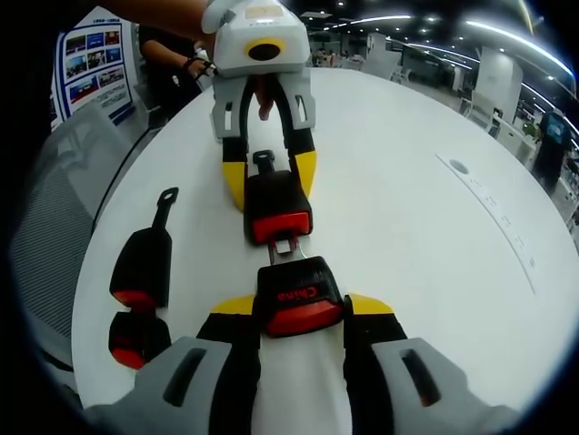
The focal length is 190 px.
[request] I'd like the distance from the camera to the spot at pixel (336, 106). Report lengths in millimeters. Answer in a sentence.
[reply] I'd say 400 millimeters.
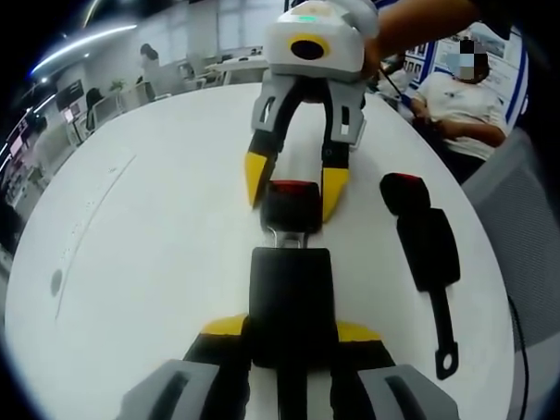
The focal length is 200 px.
[request] I'd like the distance from the camera to the spot at pixel (354, 220). Report lengths in millimeters. Answer in a sentence.
[reply] I'd say 185 millimeters.
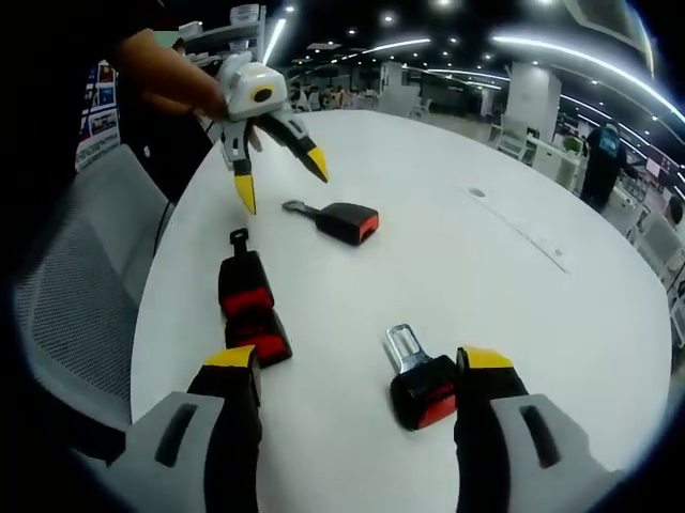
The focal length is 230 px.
[request] I'd like the distance from the camera to the spot at pixel (204, 326). Report lengths in millimeters. Answer in a sentence.
[reply] I'd say 191 millimeters.
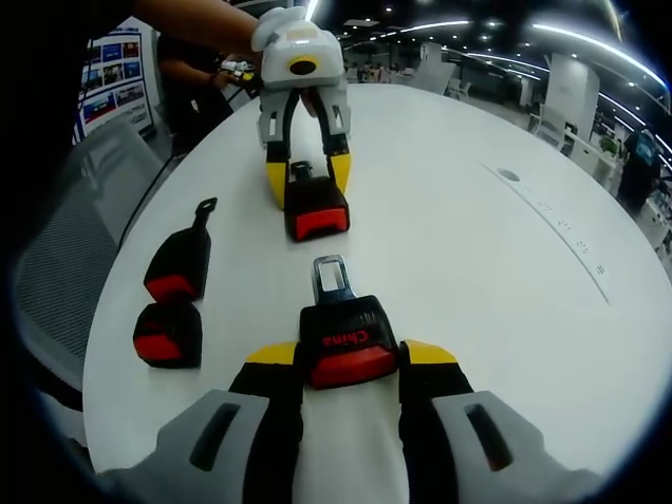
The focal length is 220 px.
[request] I'd like the distance from the camera to the spot at pixel (288, 142). Report lengths in millimeters. Answer in a sentence.
[reply] I'd say 210 millimeters.
